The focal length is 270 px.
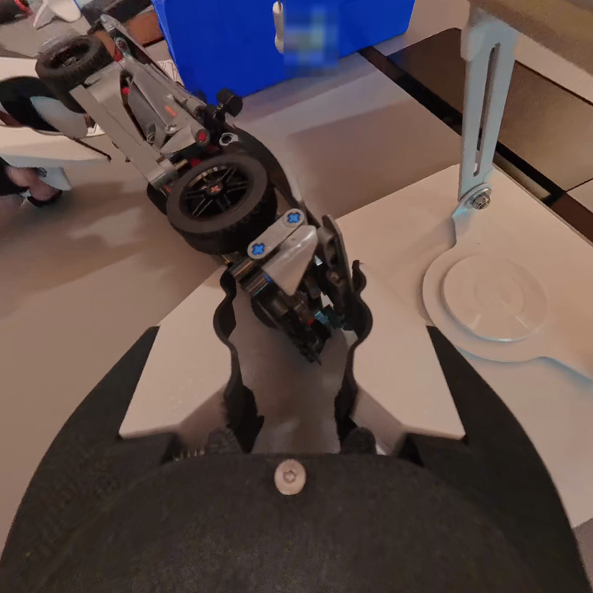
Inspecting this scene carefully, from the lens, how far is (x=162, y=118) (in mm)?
126

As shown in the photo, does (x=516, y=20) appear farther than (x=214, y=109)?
No

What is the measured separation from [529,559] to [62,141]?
0.30 meters

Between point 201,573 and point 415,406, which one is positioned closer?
point 201,573

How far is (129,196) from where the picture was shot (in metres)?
0.28

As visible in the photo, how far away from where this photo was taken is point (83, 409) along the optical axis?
0.211 feet

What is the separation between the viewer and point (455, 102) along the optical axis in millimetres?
272

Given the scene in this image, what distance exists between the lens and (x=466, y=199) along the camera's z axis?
19.6 centimetres

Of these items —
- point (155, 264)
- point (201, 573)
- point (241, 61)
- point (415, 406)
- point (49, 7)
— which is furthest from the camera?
point (49, 7)

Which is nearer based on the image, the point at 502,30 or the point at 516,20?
the point at 516,20

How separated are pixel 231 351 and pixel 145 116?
133 mm

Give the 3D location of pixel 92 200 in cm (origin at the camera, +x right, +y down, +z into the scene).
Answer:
(-22.5, -10.7, 29.0)

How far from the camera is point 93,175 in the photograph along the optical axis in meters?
0.31

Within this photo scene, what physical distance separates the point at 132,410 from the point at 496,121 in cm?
20.5

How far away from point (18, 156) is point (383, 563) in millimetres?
290

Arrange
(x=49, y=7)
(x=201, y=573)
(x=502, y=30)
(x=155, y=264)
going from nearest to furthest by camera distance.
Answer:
(x=201, y=573)
(x=502, y=30)
(x=155, y=264)
(x=49, y=7)

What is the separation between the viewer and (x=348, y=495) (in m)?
0.05

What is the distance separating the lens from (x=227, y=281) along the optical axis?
0.12m

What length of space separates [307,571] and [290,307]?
0.07 metres

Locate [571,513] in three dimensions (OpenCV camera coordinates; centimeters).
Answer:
(13.7, 10.8, 14.0)

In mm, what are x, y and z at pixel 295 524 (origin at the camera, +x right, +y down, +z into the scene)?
(0, 37, 45)

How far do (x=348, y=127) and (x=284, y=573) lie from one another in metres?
0.33

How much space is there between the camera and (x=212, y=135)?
0.12 m
